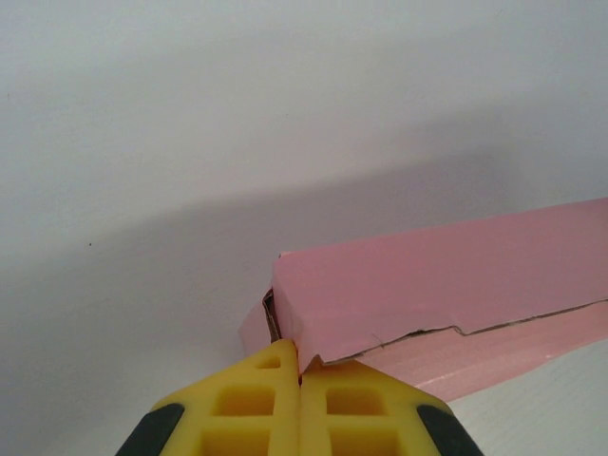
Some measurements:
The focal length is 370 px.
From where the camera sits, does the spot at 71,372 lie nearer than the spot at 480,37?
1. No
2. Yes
2
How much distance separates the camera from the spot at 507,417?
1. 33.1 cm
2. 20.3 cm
2
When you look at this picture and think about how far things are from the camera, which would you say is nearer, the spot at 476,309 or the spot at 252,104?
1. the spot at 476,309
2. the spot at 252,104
1
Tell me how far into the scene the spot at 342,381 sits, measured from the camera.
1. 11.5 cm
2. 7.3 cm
2
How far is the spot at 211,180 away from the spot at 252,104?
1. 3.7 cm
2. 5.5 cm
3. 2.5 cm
2
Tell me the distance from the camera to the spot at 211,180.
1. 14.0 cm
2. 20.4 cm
2
